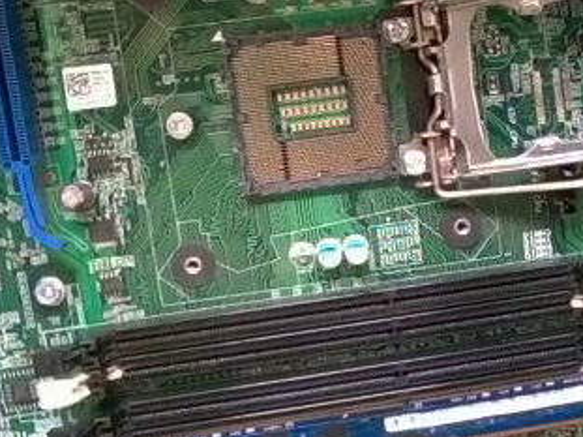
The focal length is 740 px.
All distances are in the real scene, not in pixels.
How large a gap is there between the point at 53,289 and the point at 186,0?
8.6 cm

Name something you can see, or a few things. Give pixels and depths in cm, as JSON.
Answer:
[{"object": "empty CPU socket", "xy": [312, 109], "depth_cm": 20.3}, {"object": "ram", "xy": [357, 436], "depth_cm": 18.6}]

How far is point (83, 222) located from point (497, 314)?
4.59 inches

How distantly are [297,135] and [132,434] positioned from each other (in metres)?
0.092

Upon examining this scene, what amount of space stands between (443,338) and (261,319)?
0.051 metres

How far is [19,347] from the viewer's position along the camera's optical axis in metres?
0.212

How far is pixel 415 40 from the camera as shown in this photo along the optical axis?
0.200 m

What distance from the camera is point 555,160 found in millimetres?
185

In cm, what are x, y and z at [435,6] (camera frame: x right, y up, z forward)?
(3.8, 5.6, 19.4)

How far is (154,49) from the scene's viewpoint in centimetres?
20.4

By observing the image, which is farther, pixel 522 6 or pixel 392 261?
pixel 392 261

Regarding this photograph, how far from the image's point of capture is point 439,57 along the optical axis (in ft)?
0.639

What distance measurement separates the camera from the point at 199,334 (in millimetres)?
204

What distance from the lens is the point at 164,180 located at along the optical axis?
20.6 centimetres

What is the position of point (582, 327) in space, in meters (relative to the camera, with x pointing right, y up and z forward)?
(0.082, -0.031, 0.201)

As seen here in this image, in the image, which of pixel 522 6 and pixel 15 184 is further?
pixel 15 184

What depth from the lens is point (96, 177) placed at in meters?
0.207
